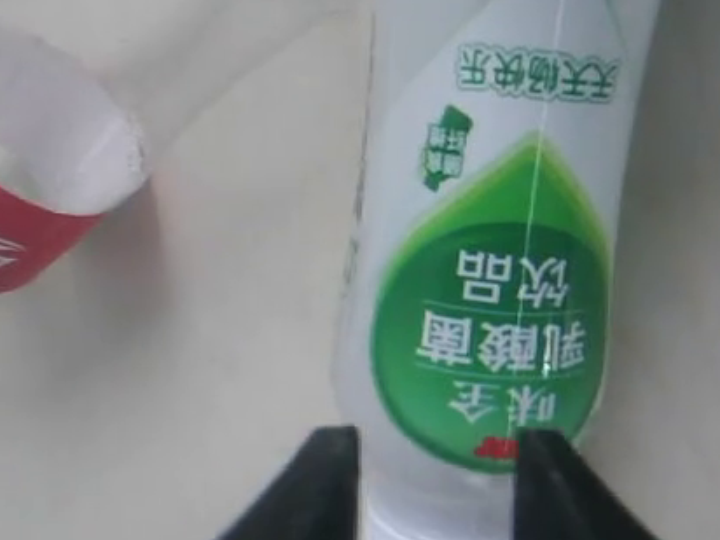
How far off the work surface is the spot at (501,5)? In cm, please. About 5.8 cm
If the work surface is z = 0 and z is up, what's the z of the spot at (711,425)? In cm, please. About 0.0 cm
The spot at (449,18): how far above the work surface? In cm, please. About 5.9 cm
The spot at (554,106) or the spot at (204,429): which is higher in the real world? The spot at (554,106)
